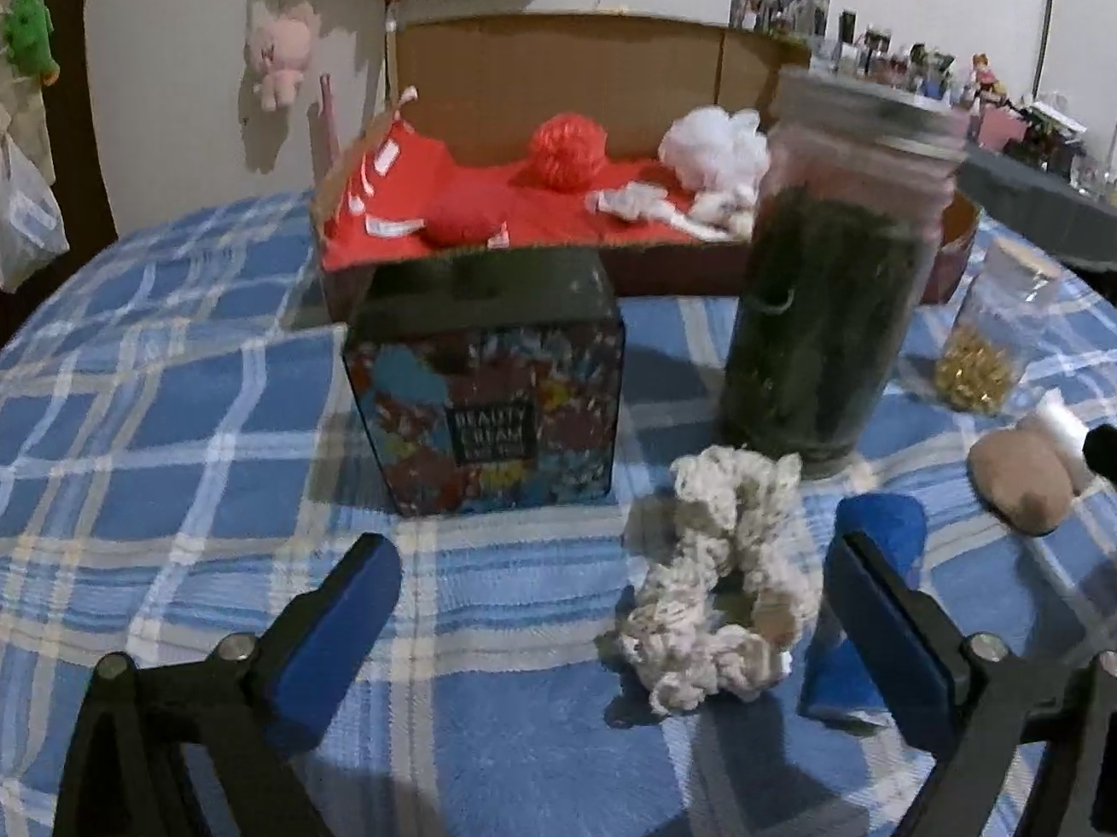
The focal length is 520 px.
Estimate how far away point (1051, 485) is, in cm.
16.1
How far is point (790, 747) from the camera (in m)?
0.10
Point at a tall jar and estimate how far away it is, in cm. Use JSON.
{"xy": [833, 292], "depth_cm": 13.2}
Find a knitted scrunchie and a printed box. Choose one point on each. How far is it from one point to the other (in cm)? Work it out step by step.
Knitted scrunchie: at (718, 595), depth ≈ 13.6 cm
Printed box: at (487, 394), depth ≈ 12.7 cm
Difference in the image plane ≈ 8.2 cm
Depth difference = 13.6 - 12.7 = 0.9 cm
Straight-line distance = √(difference in the image plane² + depth difference²) = √(8.2² + 0.9²) = 8.2 cm
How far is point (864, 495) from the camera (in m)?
0.16
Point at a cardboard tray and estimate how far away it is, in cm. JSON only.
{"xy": [577, 53], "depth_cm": 37.5}
